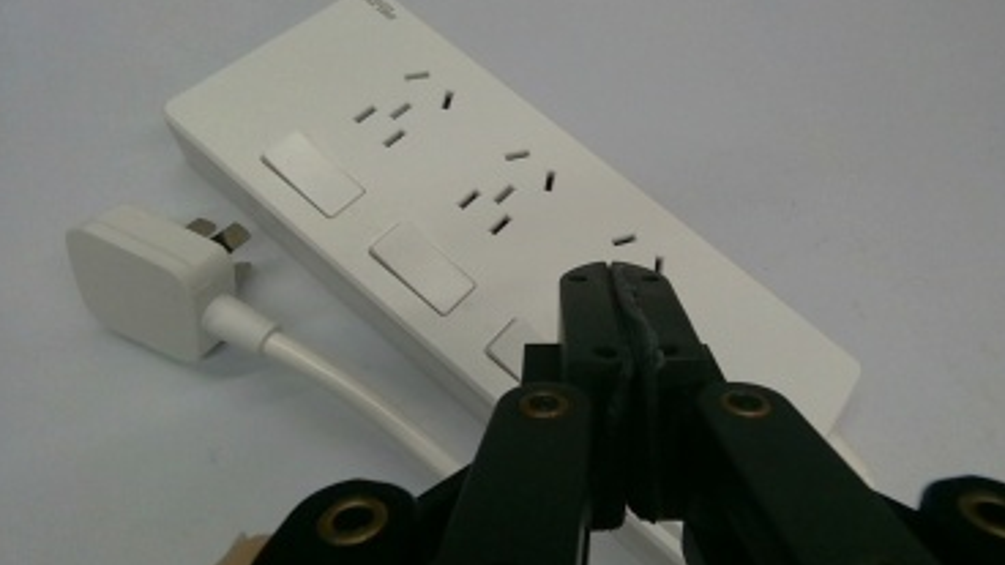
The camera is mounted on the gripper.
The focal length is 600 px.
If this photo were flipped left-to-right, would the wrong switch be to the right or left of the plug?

left

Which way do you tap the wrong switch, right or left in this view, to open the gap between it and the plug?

right

